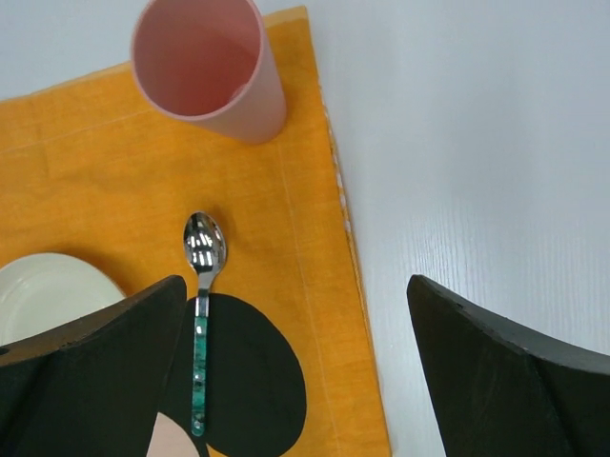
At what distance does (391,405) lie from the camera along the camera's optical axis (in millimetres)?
330

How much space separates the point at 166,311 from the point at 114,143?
0.30 metres

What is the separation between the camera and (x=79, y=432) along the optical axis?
79mm

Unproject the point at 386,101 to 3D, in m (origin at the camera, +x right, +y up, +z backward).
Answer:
(0.072, 0.116, -0.330)

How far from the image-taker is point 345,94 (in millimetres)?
336

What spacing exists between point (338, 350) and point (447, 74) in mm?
261

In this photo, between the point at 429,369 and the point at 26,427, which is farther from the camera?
the point at 429,369

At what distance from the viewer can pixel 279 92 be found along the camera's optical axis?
292 mm

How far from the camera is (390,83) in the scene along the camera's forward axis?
33.0cm

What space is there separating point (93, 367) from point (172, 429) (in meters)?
0.33

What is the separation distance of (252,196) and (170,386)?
20.1 cm

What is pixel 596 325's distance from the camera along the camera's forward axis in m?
0.30

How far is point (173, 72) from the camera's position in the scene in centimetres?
26.2

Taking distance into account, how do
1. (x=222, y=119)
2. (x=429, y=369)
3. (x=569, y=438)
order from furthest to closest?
(x=222, y=119), (x=429, y=369), (x=569, y=438)

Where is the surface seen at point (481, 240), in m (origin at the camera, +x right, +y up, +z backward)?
(0.151, -0.007, -0.318)

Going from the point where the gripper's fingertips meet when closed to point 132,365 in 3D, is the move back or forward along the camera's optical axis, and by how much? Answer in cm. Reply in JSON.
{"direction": "back", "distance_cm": 4.7}

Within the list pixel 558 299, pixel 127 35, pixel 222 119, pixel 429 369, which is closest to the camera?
pixel 429 369

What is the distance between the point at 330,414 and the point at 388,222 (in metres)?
0.18

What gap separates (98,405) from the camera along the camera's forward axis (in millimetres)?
86

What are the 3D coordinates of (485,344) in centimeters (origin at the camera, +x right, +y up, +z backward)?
(4.3, -2.7, -8.8)

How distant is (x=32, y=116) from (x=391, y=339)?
0.42 meters

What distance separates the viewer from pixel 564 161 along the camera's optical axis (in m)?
0.31

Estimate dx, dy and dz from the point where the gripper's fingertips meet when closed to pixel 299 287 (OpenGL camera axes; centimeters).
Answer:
(-0.1, -3.0, -19.0)

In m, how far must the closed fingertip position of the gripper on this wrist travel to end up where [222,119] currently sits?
0.13

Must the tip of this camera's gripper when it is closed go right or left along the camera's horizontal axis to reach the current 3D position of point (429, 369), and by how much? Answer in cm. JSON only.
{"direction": "right", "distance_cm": 4.6}

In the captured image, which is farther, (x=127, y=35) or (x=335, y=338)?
(x=127, y=35)

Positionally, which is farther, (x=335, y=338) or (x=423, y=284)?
(x=335, y=338)
